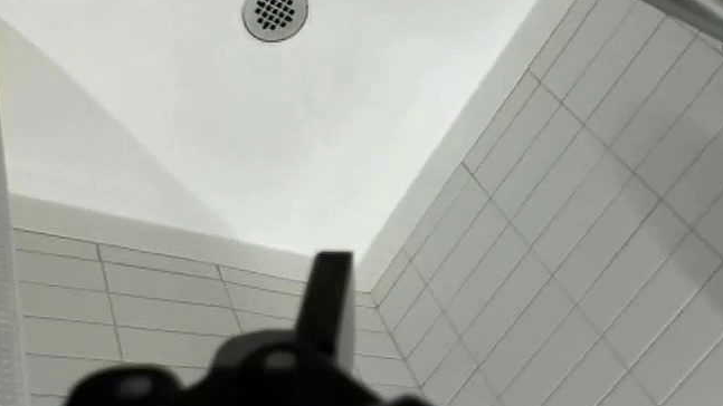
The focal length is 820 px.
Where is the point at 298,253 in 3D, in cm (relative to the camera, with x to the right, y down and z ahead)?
(-13.6, 11.3, 183.1)

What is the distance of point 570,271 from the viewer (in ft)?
4.589

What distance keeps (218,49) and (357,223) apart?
553mm

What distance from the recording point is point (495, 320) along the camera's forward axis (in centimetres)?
152.1

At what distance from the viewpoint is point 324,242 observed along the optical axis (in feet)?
6.029

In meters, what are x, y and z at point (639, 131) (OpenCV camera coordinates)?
(0.471, -0.122, 1.352)

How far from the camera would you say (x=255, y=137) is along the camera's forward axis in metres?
1.601

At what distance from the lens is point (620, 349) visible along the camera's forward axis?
4.168ft

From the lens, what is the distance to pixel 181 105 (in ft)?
4.897

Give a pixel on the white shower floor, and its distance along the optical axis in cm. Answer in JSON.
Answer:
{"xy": [158, 20], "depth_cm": 137.3}

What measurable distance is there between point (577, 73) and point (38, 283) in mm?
1013

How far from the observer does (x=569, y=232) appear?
56.09 inches

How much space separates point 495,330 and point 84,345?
709 millimetres

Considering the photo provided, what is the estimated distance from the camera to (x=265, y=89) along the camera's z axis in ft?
5.073

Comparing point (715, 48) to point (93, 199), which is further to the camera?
point (93, 199)

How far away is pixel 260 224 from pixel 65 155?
43.0 cm

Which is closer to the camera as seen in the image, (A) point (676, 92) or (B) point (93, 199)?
(A) point (676, 92)

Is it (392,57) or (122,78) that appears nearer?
(122,78)
